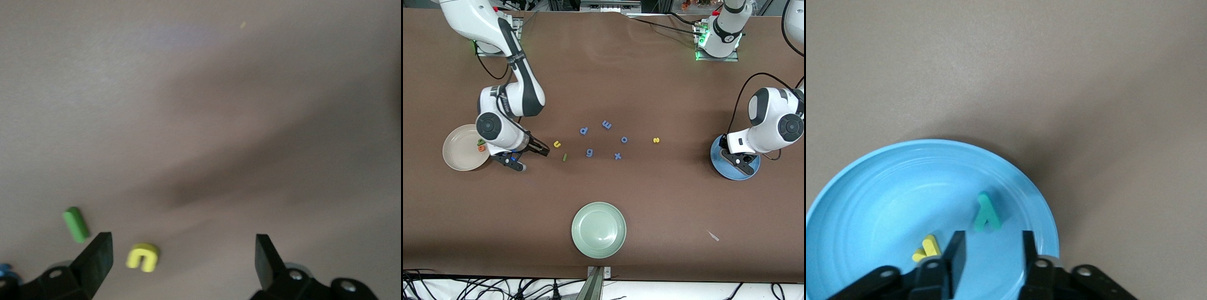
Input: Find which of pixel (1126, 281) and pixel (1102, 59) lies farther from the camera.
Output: Pixel (1126, 281)
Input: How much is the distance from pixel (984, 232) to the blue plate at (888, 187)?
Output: 0.088 m
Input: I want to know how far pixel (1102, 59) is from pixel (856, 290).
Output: 0.221 m
